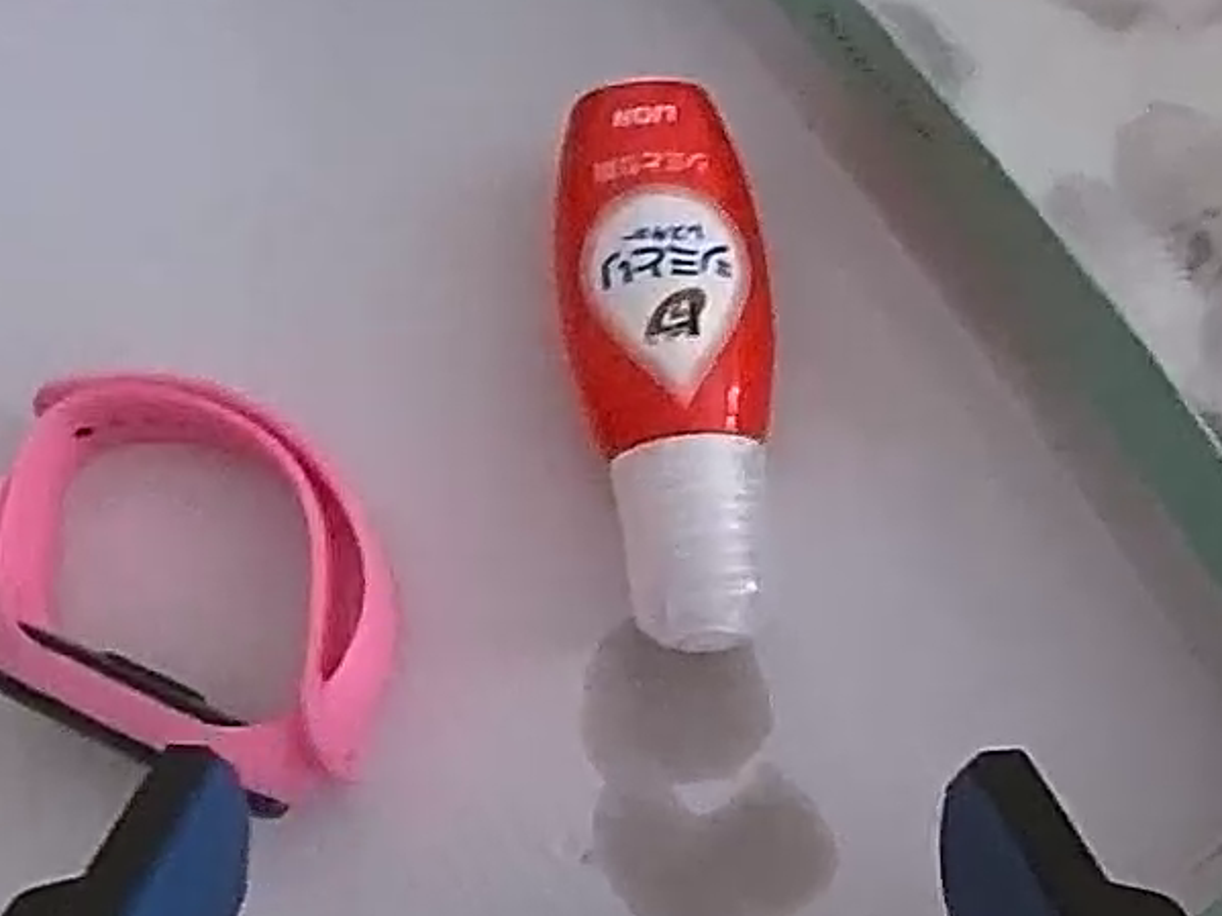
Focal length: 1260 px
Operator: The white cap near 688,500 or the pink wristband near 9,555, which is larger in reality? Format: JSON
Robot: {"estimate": "pink wristband"}
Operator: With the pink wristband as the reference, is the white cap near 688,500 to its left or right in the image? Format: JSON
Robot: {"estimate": "right"}
